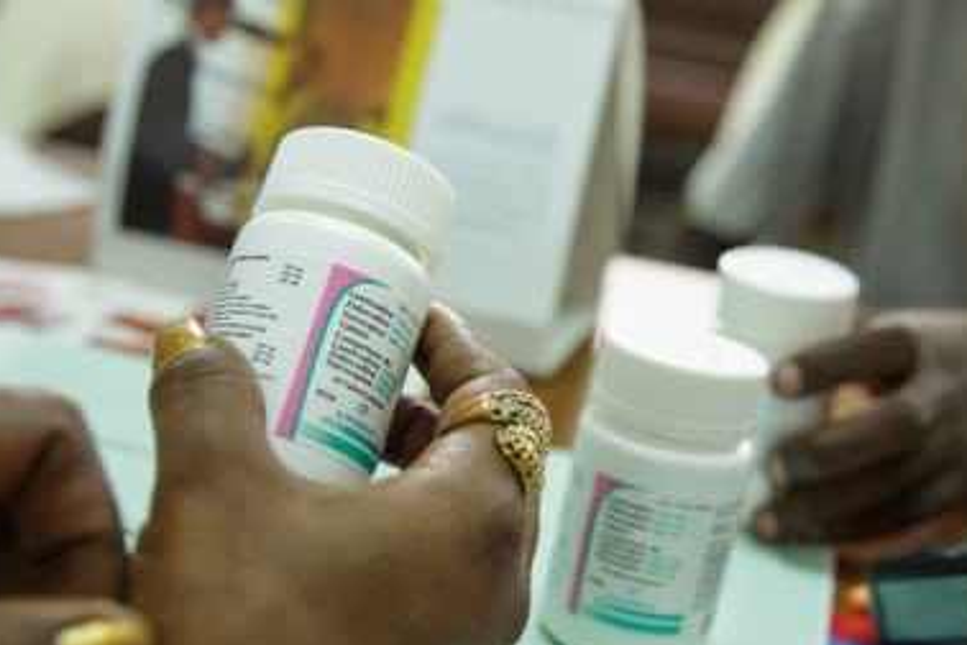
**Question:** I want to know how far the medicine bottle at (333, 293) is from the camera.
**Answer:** 0.439 metres.

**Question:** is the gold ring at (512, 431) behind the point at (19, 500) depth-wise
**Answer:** Yep.

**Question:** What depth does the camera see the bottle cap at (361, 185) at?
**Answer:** 0.454 metres.

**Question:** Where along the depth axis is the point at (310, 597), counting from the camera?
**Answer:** 0.389 metres.

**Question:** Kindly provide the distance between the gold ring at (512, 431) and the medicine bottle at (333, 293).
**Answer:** 0.054 metres.

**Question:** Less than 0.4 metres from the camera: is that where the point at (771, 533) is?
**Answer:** Nope.

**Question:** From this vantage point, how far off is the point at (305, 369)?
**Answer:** 0.434 metres.

